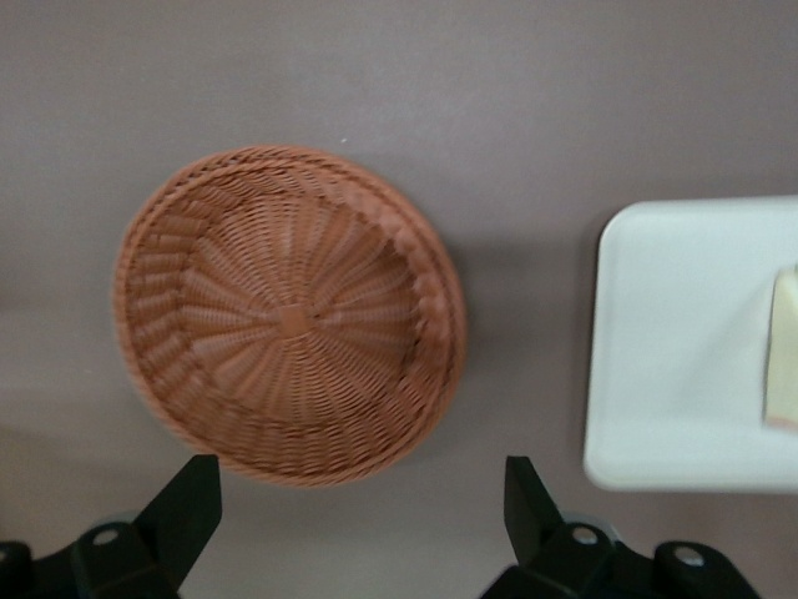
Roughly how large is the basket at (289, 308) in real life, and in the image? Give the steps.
True span ≈ 29.0 cm
Edge pixels: (161, 187), (417, 443)
Span in the image = √((417 - 161)² + (443 - 187)²) = 362 px
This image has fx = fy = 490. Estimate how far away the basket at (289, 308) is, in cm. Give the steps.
Distance from the camera = focal length × true span / span in the image = 490 × 29.0 / 362 = 39.3 cm
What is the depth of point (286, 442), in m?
0.45
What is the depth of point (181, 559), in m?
0.12
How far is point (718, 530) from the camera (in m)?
0.48
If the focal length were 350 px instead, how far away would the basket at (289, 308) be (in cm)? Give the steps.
Distance from the camera = focal length × true span / span in the image = 350 × 29.0 / 362 = 28.0 cm
